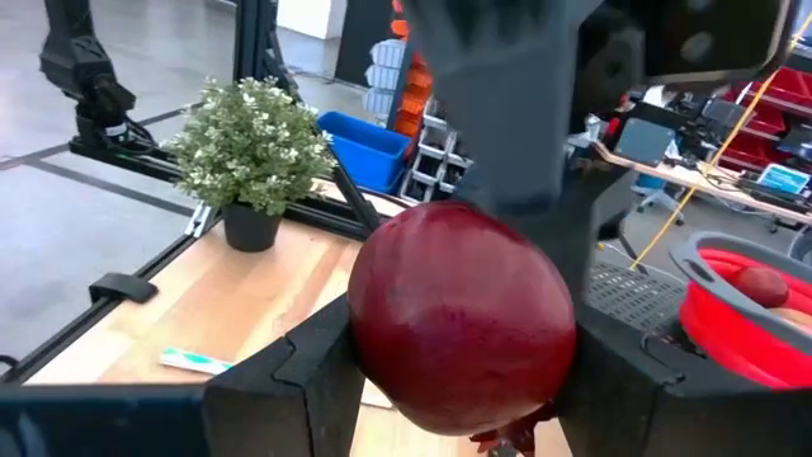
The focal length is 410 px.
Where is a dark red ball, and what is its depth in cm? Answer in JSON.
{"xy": [463, 321], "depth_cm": 6.8}
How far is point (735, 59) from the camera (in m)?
0.139
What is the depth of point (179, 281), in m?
0.474
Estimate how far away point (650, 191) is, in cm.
374.2
